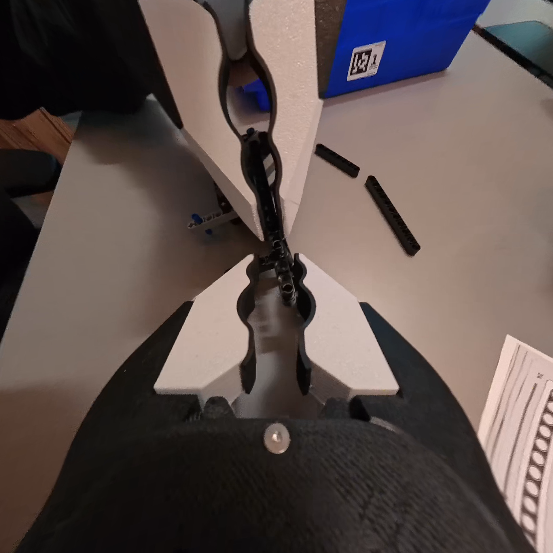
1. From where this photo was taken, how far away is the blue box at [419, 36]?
0.262 metres
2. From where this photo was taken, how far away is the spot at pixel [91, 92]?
0.239 metres
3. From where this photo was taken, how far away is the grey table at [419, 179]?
0.225 metres
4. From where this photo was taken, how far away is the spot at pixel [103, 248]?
0.200 metres
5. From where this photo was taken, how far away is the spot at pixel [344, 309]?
0.090 metres
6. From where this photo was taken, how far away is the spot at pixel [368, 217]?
0.207 metres
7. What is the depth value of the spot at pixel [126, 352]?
0.160 metres
